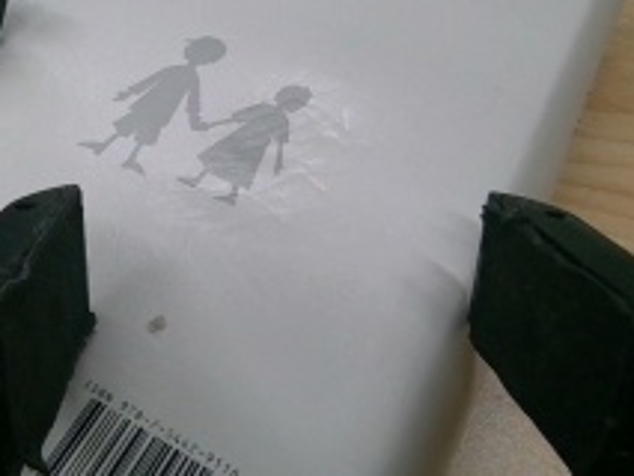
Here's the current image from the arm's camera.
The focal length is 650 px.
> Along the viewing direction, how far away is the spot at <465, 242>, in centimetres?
11.3 centimetres.
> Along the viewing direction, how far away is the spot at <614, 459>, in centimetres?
7.9 centimetres.
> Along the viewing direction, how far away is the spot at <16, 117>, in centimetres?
13.0 centimetres.
